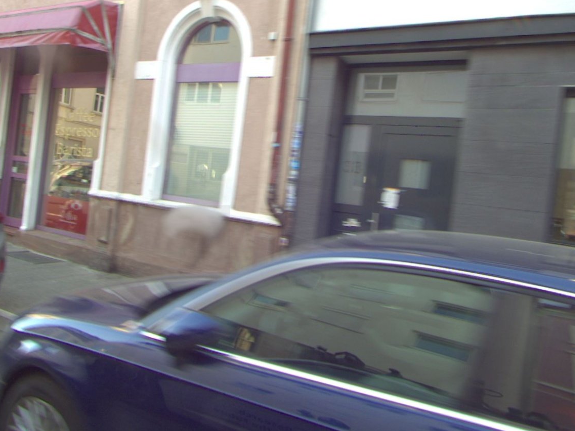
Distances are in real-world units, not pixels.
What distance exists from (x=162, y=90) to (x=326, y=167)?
2816mm

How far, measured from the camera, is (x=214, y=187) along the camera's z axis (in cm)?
677

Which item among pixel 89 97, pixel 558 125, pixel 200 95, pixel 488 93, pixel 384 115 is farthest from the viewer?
pixel 89 97

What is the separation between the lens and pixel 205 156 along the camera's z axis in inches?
270

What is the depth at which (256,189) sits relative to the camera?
6199mm

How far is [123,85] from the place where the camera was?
23.9 feet

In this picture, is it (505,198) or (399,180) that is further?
(399,180)

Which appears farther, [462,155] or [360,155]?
[360,155]

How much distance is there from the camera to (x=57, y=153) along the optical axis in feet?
28.1

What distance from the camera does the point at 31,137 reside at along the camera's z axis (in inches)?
384

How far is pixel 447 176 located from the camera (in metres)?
5.29

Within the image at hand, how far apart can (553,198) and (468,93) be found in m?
1.34

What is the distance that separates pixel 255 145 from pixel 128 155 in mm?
2214

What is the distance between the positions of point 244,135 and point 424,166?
7.33 feet

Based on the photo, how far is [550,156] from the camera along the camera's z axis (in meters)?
4.57

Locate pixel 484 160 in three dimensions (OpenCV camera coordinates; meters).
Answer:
(1.86, -0.50, 4.84)

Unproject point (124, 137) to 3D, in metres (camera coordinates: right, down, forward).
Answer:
(-2.38, -1.09, 7.27)

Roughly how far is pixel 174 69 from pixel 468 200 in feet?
14.4

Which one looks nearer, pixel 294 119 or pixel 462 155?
pixel 462 155

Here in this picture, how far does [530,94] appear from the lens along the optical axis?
15.3 ft

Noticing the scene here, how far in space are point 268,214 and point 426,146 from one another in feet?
6.39

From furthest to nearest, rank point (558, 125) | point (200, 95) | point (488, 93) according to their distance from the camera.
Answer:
point (200, 95), point (488, 93), point (558, 125)

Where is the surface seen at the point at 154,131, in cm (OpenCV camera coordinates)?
(-189, -115, 707)
